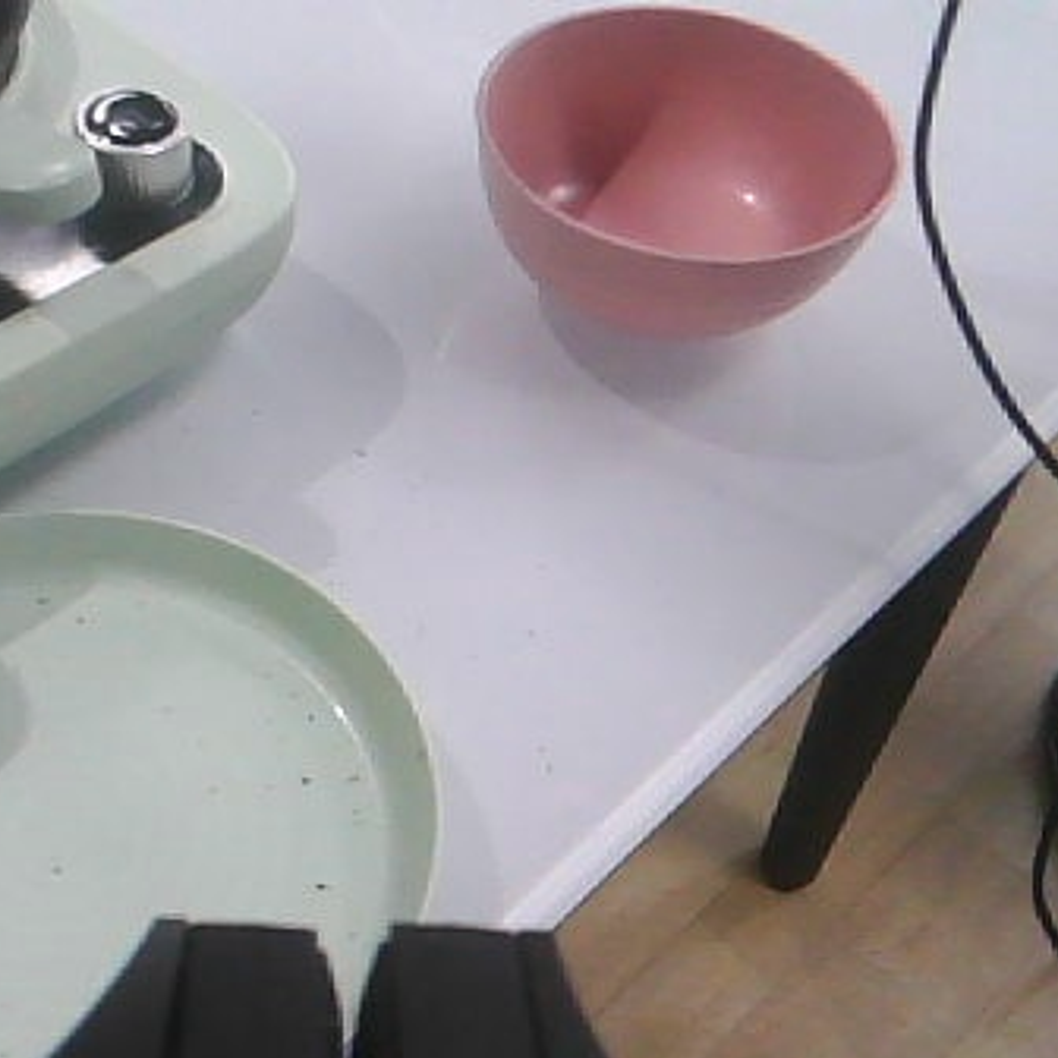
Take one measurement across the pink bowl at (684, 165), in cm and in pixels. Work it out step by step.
Actual size: about 13.2 cm
Edges: (483, 171), (898, 171)
Size in pixels = 898 - 483 = 415 px
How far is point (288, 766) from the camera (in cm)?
40.1
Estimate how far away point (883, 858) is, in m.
1.342
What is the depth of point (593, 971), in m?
1.257
